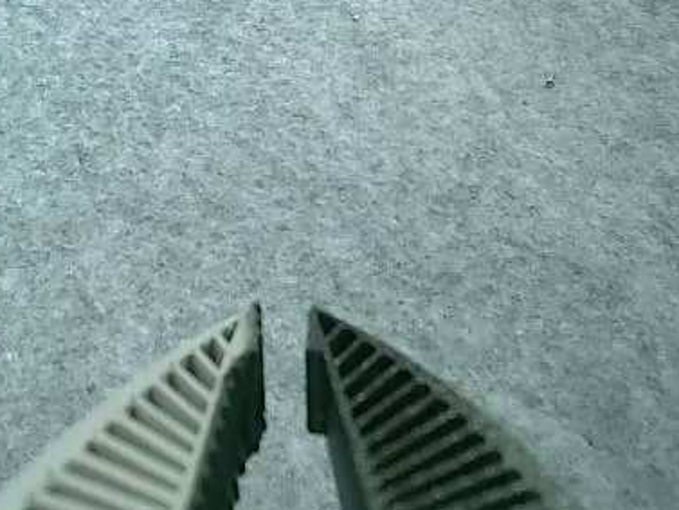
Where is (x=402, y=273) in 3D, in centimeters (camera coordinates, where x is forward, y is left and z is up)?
(24.2, -1.9, -0.5)

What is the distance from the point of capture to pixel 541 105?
300mm

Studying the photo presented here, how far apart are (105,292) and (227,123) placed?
0.078 m

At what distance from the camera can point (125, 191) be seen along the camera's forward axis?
251mm

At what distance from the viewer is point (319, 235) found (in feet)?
0.812

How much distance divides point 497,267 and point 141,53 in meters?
0.151

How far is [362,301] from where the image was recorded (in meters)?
0.234

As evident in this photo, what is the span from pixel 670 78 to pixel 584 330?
0.140 meters

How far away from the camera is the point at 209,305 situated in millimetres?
227

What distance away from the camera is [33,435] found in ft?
0.653

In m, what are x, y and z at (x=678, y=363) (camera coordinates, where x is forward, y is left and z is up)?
(0.235, -0.097, -0.031)

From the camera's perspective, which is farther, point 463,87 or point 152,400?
point 463,87

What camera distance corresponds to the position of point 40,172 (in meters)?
0.252

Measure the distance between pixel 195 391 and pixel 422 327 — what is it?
0.128 m

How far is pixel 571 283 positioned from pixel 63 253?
0.492 feet

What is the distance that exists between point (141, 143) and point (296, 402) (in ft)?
0.348

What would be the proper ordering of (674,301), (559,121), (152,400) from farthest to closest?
1. (559,121)
2. (674,301)
3. (152,400)

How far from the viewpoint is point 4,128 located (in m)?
0.262

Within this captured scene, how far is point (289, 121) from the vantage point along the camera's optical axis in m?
0.279

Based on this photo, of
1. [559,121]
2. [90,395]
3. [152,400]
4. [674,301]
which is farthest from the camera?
[559,121]

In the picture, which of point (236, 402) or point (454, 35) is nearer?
point (236, 402)

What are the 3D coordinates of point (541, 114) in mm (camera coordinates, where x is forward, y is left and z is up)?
(296, -75, 52)
